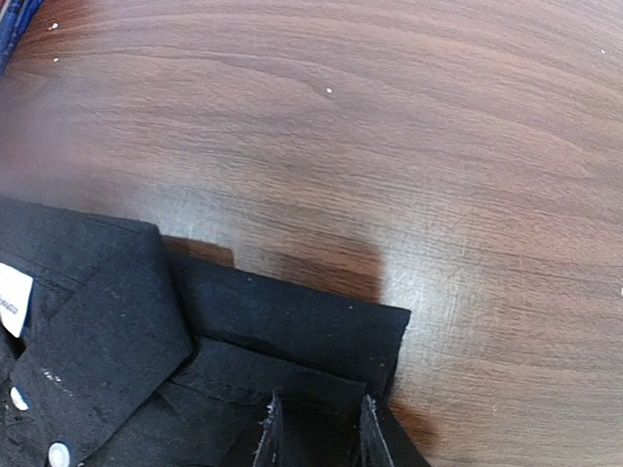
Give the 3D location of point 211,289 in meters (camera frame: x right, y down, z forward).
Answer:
(-0.032, 0.018, 0.104)

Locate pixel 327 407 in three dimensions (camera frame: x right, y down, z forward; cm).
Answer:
(0.5, 5.3, 9.3)

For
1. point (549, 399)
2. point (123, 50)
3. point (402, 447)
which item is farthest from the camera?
point (123, 50)

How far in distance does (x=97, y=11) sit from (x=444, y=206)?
0.264m

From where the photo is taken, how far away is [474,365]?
0.339 feet

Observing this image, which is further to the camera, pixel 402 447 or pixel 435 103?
pixel 435 103

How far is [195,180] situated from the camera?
13.3 cm

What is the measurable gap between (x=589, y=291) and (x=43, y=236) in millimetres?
220

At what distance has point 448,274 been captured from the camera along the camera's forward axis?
0.111 metres

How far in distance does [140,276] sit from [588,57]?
0.719ft

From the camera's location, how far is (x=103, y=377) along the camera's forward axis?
94 mm

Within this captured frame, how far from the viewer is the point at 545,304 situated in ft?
0.335

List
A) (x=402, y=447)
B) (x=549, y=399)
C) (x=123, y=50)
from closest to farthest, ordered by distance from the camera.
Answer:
1. (x=402, y=447)
2. (x=549, y=399)
3. (x=123, y=50)

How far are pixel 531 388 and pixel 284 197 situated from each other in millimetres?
118

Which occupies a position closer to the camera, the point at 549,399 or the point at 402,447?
the point at 402,447

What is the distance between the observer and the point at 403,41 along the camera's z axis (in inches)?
5.10

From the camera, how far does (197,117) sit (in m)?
0.139

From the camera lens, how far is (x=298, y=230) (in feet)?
0.401

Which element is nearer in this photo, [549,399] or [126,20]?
[549,399]

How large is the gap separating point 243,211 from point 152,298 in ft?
0.156

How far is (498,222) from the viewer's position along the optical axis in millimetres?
111

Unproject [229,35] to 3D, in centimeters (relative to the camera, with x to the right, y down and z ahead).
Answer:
(-4.1, -9.8, 14.6)

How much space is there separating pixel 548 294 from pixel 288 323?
9.4cm
